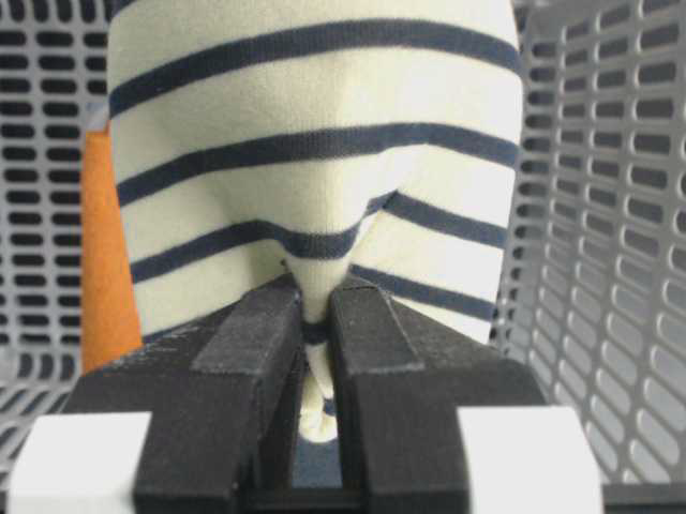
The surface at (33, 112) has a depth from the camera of 37 centimetres.
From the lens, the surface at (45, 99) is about 36 centimetres away.
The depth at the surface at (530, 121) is 39 centimetres.
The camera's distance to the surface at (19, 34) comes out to 35 centimetres.
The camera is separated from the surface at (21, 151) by 39 centimetres.
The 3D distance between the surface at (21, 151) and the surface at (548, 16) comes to 30 centimetres.
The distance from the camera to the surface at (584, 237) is 35 centimetres.
